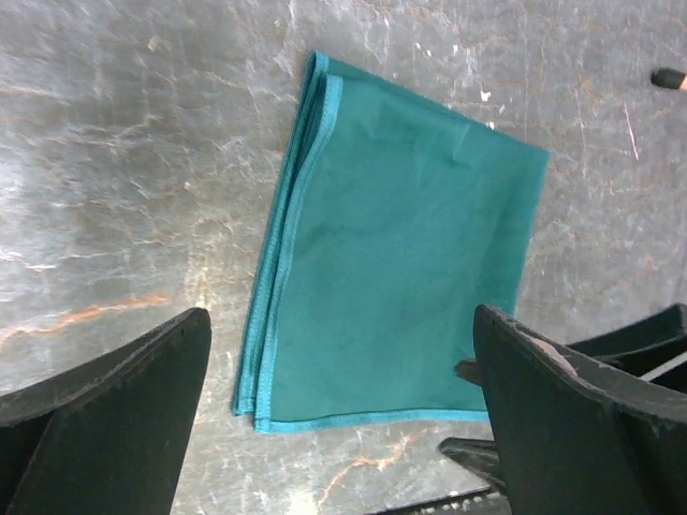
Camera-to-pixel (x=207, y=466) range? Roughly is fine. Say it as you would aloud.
two hundred ninety-two millimetres
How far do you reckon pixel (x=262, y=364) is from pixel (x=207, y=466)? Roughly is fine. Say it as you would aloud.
seventy-two millimetres
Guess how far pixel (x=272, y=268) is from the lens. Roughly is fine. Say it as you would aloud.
two hundred eighty-nine millimetres
